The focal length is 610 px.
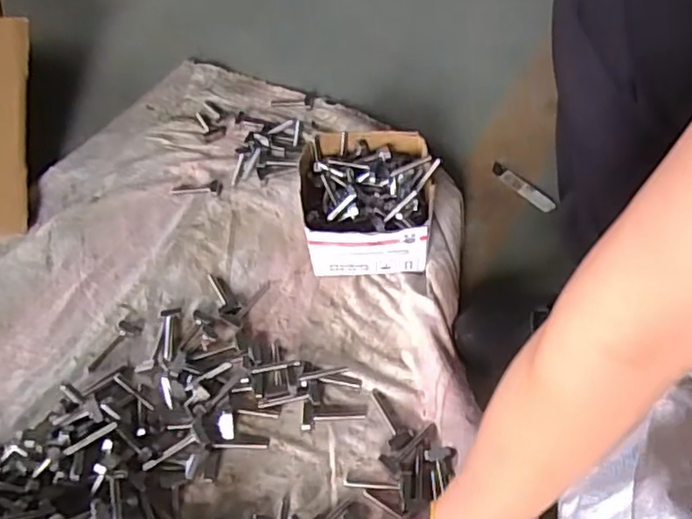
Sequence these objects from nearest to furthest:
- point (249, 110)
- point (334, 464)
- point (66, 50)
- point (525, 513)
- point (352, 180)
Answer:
point (525, 513), point (334, 464), point (352, 180), point (249, 110), point (66, 50)

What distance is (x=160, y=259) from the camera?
72.2 centimetres

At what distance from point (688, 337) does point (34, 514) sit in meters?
0.51

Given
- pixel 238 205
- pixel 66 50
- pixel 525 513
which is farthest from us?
pixel 66 50

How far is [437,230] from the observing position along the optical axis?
684mm

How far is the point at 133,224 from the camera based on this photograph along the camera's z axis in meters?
0.76

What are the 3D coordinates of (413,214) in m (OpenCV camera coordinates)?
(0.076, -0.050, 0.666)

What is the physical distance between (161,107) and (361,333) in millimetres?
470

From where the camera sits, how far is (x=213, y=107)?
87.6 centimetres

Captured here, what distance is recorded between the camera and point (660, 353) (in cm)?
26.5

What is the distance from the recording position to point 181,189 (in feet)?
2.59

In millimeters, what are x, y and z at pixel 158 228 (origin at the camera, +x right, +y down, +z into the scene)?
(-223, -38, 752)

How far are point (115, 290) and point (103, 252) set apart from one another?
6.1 cm

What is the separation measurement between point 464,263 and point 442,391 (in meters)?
0.17

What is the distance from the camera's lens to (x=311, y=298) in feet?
2.23

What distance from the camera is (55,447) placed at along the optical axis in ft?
1.86

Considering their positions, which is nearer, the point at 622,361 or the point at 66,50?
the point at 622,361

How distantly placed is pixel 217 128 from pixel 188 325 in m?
0.31

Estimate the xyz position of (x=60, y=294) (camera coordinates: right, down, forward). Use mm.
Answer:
(-313, 38, 702)

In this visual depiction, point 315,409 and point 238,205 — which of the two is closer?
point 315,409

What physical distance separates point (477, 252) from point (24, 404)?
493mm

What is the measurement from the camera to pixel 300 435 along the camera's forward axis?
584 millimetres

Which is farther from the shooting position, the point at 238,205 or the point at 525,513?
the point at 238,205
